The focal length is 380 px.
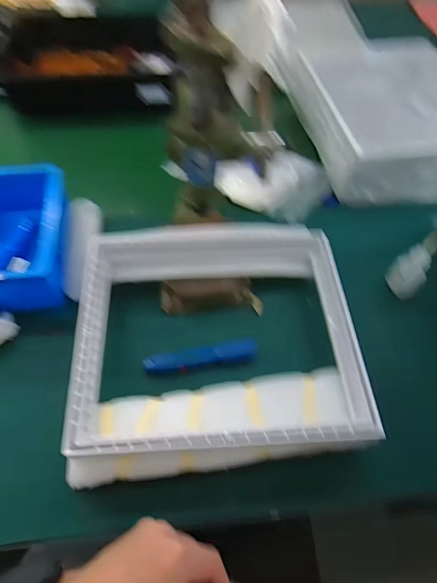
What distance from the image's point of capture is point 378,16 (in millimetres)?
1031

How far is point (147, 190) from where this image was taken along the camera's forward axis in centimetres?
84.6

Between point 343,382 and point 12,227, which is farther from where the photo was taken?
point 12,227

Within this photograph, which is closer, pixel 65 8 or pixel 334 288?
pixel 334 288

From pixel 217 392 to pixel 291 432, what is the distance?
9.3 centimetres

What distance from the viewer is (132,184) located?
2.725 feet

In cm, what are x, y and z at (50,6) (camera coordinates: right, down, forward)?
(-43.5, -73.9, 98.4)

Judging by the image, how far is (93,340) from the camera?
0.446 metres

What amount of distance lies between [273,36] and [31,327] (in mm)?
463

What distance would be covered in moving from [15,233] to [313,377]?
0.453 m

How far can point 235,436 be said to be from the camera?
38.7 cm

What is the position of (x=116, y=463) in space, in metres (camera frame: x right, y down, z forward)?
(-0.106, 0.180, 0.397)

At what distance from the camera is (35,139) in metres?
0.767

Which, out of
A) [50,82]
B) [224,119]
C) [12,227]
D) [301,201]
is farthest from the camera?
[50,82]

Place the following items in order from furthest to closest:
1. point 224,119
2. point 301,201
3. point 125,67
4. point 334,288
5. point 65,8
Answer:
point 65,8, point 125,67, point 301,201, point 334,288, point 224,119

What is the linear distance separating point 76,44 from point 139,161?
318 millimetres

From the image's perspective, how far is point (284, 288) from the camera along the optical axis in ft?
1.780

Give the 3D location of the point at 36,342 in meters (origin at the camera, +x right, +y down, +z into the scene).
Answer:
(-0.249, 0.069, 0.518)

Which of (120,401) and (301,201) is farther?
(301,201)

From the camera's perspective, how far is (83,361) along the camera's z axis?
42.5 centimetres

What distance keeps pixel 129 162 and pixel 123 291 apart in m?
0.397

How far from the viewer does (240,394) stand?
0.436 m

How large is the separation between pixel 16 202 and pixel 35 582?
0.460m
